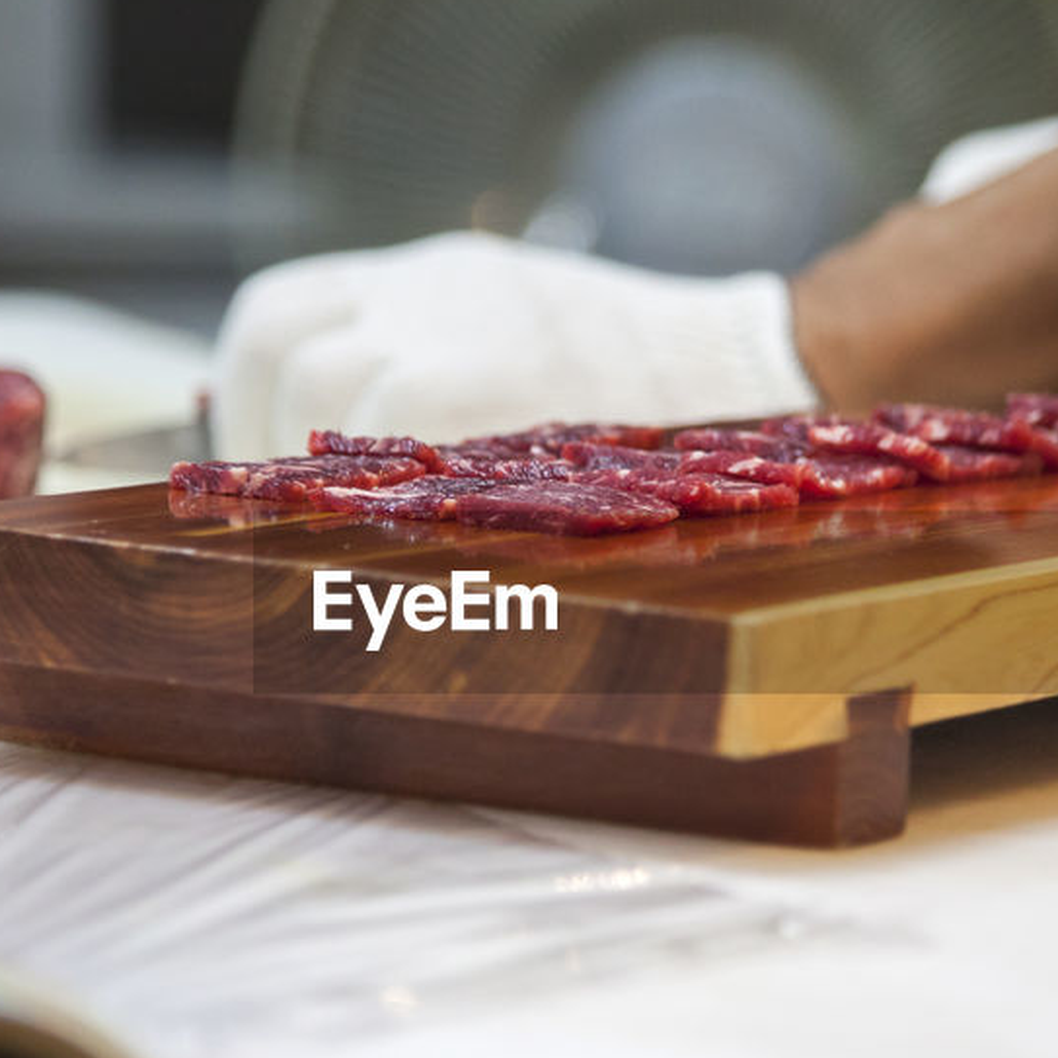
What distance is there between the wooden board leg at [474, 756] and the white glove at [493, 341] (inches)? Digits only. 11.6
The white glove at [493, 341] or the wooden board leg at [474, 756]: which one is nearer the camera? wooden board leg
